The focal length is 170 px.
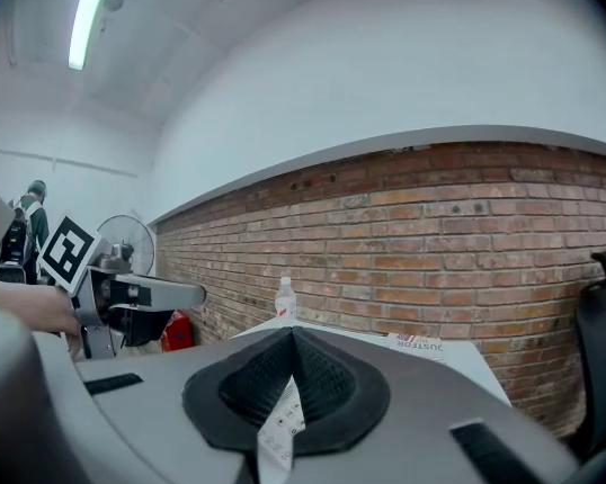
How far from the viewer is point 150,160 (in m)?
1.952

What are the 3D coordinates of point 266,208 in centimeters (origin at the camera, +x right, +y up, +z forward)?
(-19.2, 17.6, 87.6)

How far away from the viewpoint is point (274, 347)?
0.278ft

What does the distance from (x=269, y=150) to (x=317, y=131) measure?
233 mm

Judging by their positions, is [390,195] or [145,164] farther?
[145,164]

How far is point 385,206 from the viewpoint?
591 millimetres

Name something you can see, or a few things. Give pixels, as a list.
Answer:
- keypad [282, 422]

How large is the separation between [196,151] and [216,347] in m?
1.504

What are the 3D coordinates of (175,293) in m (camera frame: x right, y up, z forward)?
(-0.131, -0.053, 0.144)

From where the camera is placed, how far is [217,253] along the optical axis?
1.076 meters

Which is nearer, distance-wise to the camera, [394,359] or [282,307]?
[394,359]

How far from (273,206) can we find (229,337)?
890 mm

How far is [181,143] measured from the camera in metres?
1.329

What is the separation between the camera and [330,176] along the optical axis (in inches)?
27.71

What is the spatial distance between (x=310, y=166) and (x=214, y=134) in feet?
2.681

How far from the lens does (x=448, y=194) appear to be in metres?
0.481

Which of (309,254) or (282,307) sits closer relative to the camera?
(282,307)

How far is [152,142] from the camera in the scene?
1.960m
